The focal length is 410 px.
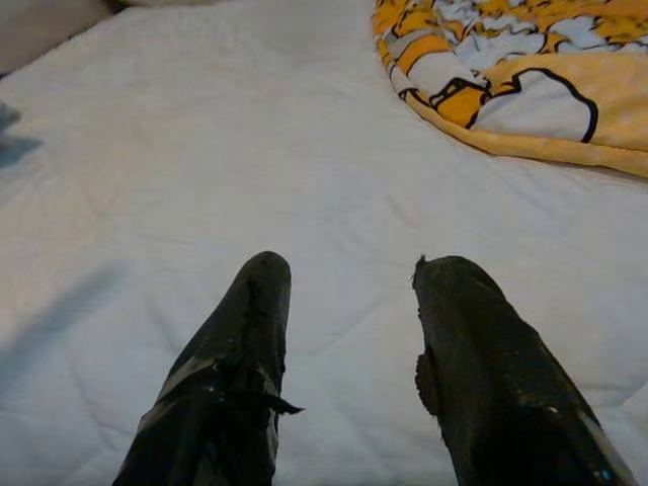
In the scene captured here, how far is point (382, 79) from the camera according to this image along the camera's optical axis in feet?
1.883

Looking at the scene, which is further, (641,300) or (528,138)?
(528,138)

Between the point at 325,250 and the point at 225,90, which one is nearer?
the point at 325,250

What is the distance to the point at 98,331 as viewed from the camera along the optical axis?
0.299 meters

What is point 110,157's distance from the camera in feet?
1.578

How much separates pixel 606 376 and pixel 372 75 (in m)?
0.481

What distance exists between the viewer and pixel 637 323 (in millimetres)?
259

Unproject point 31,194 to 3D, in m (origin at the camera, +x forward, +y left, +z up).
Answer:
(0.433, 0.309, 0.049)

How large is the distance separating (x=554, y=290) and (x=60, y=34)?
1081 mm

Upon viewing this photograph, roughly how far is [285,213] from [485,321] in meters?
0.311

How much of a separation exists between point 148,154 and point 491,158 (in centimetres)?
38.0

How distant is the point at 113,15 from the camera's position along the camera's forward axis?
1055 millimetres

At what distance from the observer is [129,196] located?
41.6 cm

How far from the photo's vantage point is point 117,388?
27.5 cm

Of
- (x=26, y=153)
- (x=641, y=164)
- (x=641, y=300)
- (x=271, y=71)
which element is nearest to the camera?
(x=641, y=300)

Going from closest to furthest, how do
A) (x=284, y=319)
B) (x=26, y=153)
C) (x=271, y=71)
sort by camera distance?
1. (x=284, y=319)
2. (x=26, y=153)
3. (x=271, y=71)

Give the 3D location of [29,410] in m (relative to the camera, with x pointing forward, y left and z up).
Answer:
(0.274, 0.196, -0.114)

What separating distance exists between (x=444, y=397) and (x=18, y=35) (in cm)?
108.2

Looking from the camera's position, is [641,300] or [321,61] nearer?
[641,300]

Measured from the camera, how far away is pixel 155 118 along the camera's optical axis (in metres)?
0.550

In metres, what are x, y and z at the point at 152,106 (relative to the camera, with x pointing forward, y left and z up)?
(0.583, 0.244, 0.192)

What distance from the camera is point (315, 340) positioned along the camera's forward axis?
0.276 m

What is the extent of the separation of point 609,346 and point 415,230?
0.152 metres
